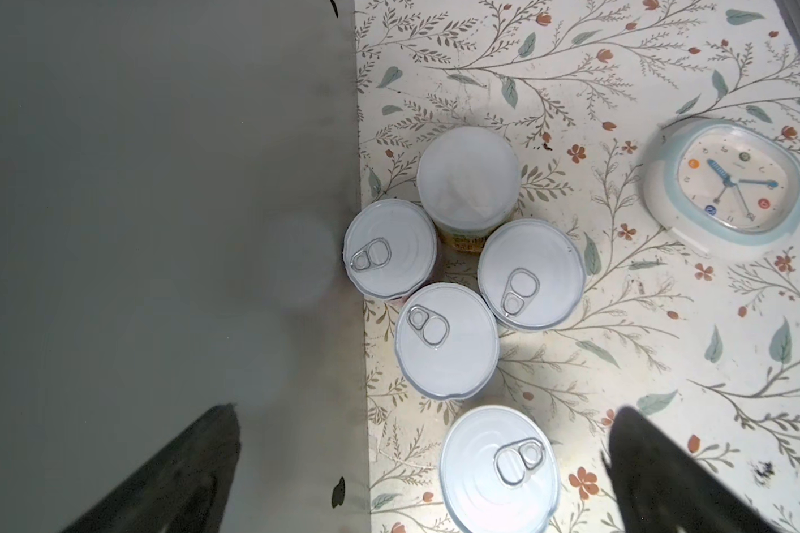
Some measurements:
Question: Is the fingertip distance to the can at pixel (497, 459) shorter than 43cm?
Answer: yes

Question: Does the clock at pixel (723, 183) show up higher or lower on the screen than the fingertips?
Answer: higher

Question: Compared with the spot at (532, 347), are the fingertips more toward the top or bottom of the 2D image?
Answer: bottom

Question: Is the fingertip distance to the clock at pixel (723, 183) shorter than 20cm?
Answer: no

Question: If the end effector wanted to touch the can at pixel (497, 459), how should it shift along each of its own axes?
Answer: right by 4.9cm / down by 15.0cm / forward by 8.6cm

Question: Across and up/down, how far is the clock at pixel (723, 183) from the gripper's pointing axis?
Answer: right by 23.9cm / down by 2.8cm

